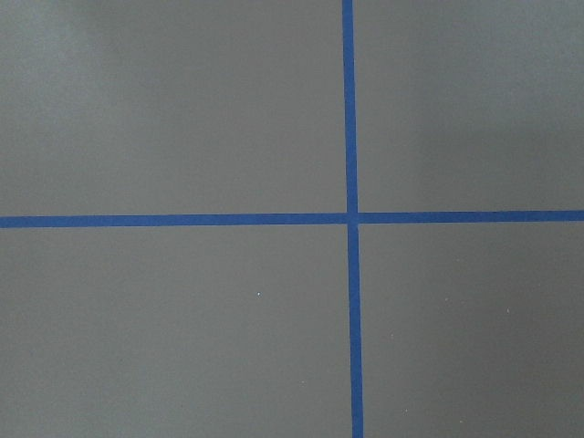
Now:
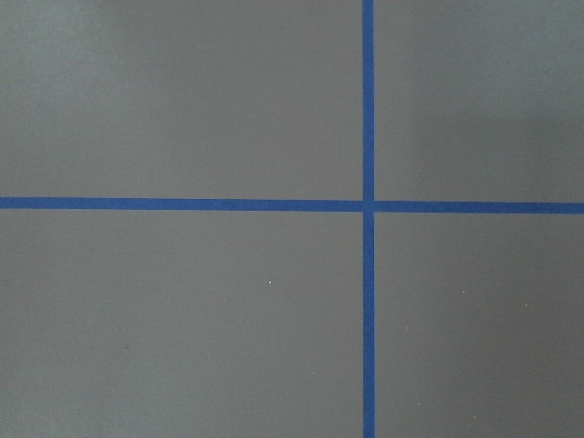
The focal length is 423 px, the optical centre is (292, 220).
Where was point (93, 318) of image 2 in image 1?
[88, 332]
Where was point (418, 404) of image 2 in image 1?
[406, 411]
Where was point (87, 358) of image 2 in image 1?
[82, 371]
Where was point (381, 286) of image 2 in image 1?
[367, 296]
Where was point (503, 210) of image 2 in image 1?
[483, 219]
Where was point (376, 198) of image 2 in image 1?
[360, 210]
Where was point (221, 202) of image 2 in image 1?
[210, 217]
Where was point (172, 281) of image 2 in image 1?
[164, 295]
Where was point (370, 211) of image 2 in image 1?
[355, 223]
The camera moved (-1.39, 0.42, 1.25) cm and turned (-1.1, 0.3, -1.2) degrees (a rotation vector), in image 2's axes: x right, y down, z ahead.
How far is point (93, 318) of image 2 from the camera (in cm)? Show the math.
Same point in image 1: (88, 332)
Lens distortion: small
With the camera's turn undone = (88, 332) rotated by (1.1, -0.3, 1.2) degrees = (84, 319)
Disparity in x = 84 - 93 = -9 px, too small to triangulate
Depth: about 37.4 cm
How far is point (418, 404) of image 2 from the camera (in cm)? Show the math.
Same point in image 1: (406, 411)
Lens distortion: small
With the camera's turn undone = (406, 411) rotated by (1.1, -0.3, 1.2) degrees = (399, 403)
Disparity in x = 399 - 418 = -19 px
Pixels from centre = 399 - 292 = 107 px
Depth = (focal length * move right - pixels from centre * move ahead) / disparity = (423 * (-1.39) - 107 * 1.25) / (-19) = (-587.97 - 133.75) / (-19) = -721.72 / (-19) = 38.0 cm
